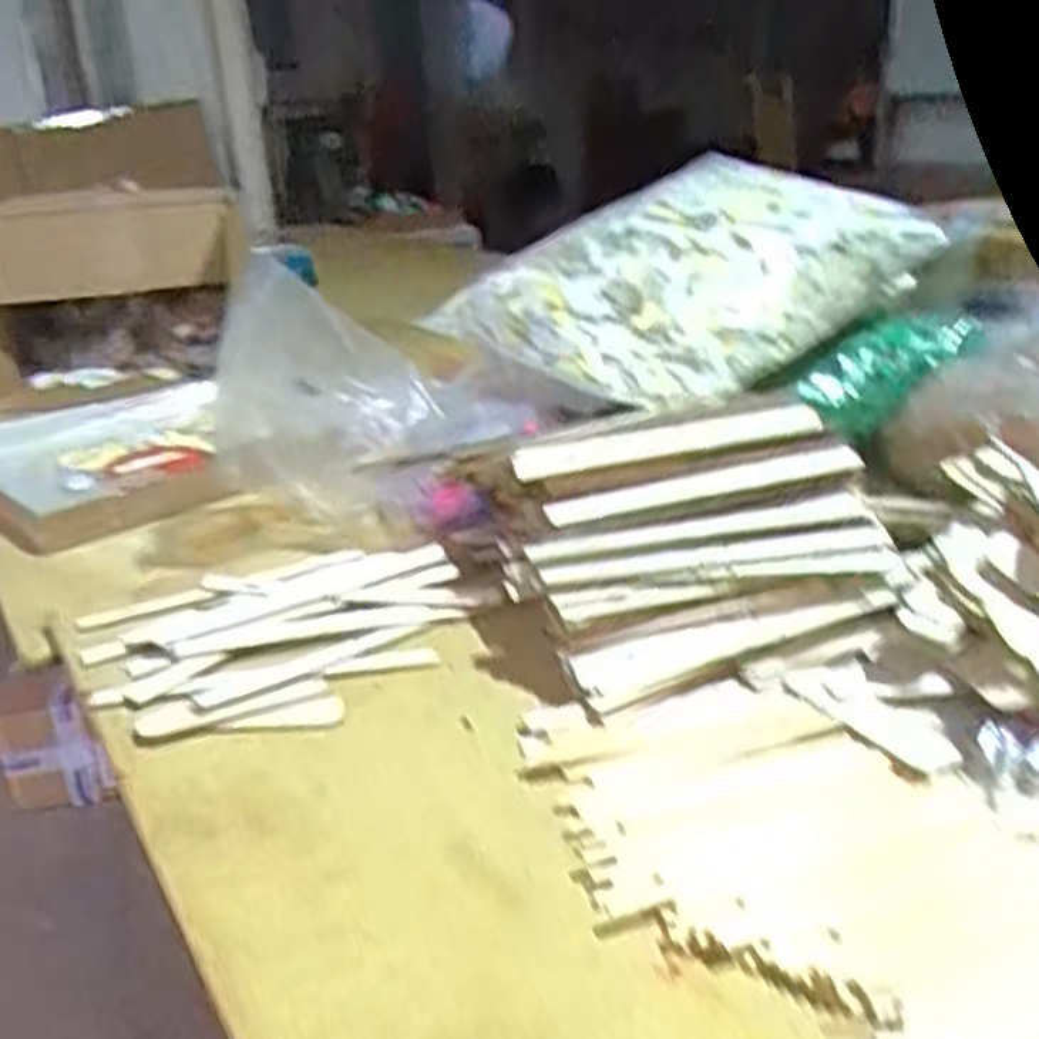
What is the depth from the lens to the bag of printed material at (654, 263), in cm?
82.0
